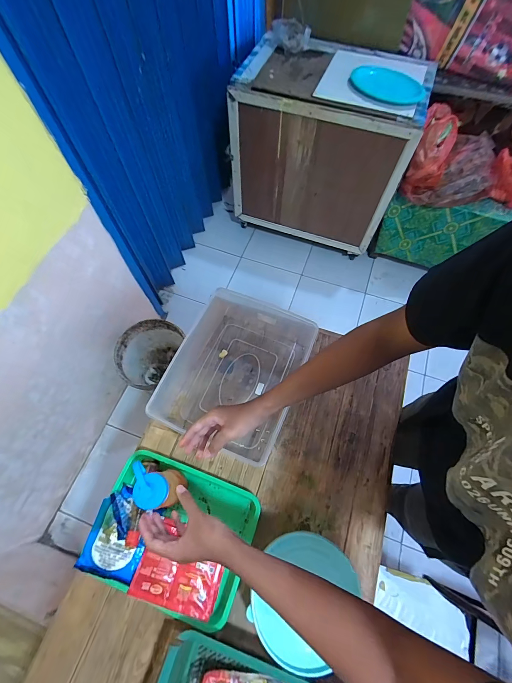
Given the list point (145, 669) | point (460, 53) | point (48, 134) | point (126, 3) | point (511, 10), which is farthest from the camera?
point (460, 53)

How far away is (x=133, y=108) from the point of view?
1.107 meters

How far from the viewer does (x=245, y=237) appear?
1976 millimetres

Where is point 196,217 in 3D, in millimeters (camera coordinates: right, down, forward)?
(-377, -788, 1877)

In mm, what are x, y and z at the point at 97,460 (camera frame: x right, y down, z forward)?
(-745, 562, 1394)

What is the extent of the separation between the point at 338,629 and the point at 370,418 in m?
0.469

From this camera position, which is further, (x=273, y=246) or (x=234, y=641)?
(x=273, y=246)

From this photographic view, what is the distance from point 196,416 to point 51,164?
0.791 meters

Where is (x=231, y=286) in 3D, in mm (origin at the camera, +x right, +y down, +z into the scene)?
(-150, -342, 1829)

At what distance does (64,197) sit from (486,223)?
1.732 meters

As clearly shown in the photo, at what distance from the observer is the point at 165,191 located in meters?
1.519

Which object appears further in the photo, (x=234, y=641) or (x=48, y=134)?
(x=48, y=134)

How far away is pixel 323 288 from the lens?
1826 mm

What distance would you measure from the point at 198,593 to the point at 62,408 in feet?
2.975

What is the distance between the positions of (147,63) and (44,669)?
1711 mm

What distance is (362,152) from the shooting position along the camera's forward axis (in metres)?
1.211

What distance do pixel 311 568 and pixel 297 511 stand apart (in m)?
0.145

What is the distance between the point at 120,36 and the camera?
38.00 inches

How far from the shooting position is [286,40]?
4.456ft

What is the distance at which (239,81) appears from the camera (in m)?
1.221

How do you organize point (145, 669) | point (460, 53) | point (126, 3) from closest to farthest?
point (145, 669) → point (126, 3) → point (460, 53)

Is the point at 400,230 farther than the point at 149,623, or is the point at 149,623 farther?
the point at 400,230

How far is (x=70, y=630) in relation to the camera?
0.585 metres
